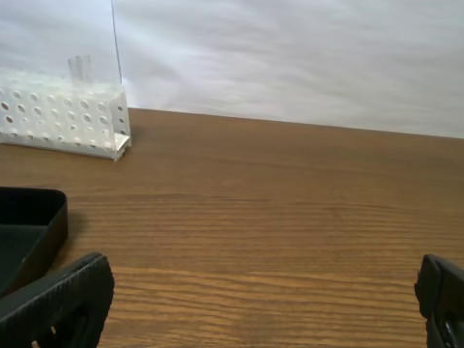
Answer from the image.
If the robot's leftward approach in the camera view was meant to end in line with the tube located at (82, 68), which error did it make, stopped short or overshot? Stopped short.
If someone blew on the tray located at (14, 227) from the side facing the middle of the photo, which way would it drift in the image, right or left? Left.
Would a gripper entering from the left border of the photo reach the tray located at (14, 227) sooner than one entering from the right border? Yes.
